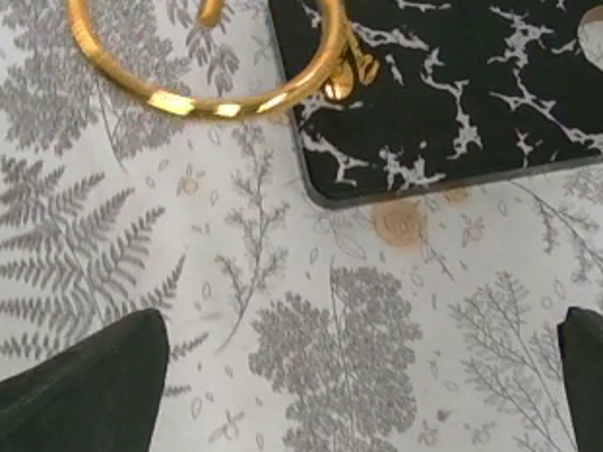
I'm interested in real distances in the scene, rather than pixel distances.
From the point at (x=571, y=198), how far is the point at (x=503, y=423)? 13.7 cm
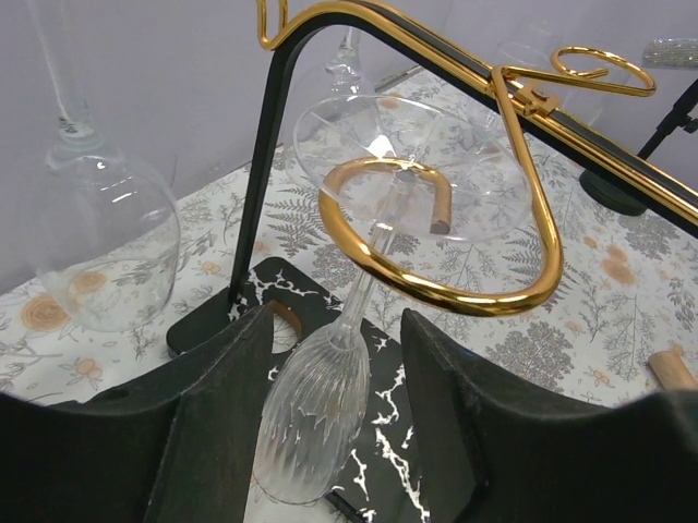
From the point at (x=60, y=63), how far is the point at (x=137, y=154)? 27.0 cm
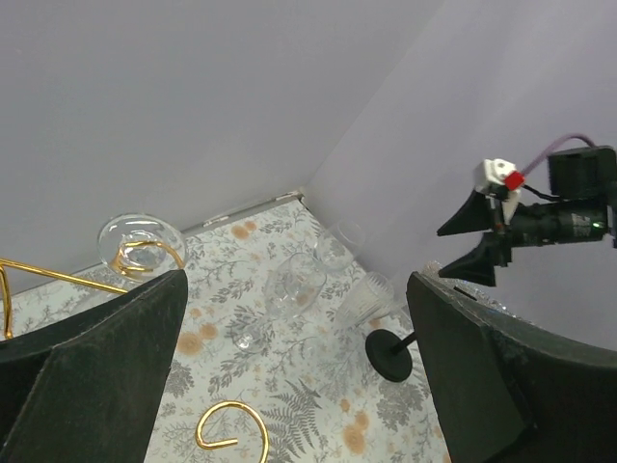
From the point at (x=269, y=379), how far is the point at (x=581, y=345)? 59.1 cm
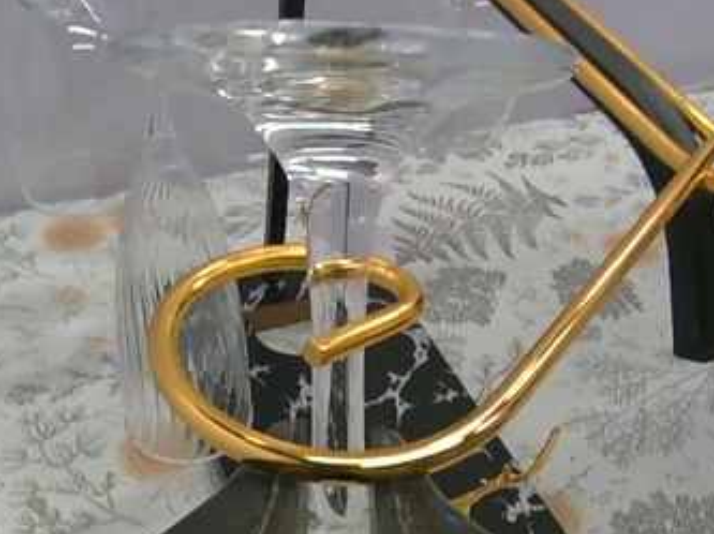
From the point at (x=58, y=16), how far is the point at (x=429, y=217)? 30.8 cm
